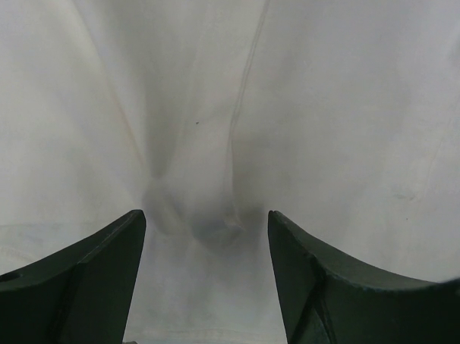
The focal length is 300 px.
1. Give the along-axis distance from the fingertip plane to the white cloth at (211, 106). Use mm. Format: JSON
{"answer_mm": 47}
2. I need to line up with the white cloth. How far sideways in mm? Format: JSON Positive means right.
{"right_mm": 3}
